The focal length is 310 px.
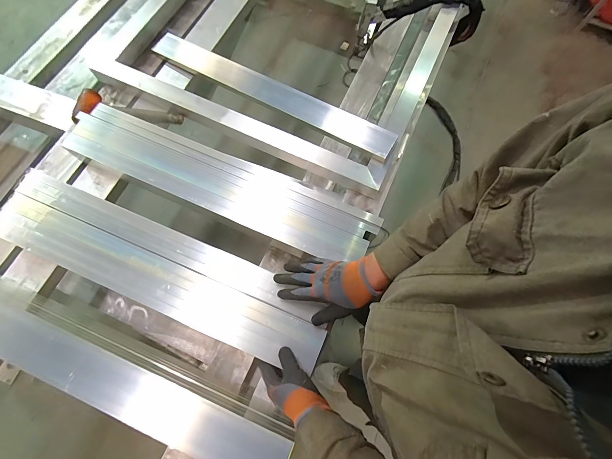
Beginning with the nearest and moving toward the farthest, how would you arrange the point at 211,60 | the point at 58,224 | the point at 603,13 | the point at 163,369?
the point at 163,369 → the point at 58,224 → the point at 211,60 → the point at 603,13

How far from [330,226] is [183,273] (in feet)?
1.09

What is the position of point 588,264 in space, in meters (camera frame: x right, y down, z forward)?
(0.183, 0.023, 0.202)

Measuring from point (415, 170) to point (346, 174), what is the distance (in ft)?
3.95

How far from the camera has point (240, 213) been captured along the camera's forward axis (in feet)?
2.31

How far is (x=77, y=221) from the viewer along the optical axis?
0.69 metres

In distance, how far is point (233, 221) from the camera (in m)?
0.70

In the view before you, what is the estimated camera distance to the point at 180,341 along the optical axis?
0.85 m

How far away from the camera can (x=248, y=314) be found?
630 mm

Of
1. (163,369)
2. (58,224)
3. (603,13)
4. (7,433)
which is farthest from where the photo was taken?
(603,13)

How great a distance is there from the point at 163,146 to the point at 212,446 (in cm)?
63.6

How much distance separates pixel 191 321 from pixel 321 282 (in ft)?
0.91

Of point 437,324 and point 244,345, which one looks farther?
point 244,345

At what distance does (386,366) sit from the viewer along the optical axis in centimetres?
36.9

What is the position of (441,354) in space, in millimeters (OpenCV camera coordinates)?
(129, 119, 296)

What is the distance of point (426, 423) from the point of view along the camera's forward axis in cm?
29.2

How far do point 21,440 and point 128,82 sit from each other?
55.24 inches

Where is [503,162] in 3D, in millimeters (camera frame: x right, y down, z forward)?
(257, -88, 403)

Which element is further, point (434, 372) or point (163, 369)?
point (163, 369)

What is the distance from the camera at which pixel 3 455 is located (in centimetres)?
127.0

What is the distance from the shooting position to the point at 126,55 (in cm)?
88.9

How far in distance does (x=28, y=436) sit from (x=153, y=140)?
1.34 metres

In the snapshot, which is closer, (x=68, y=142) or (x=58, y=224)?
(x=58, y=224)
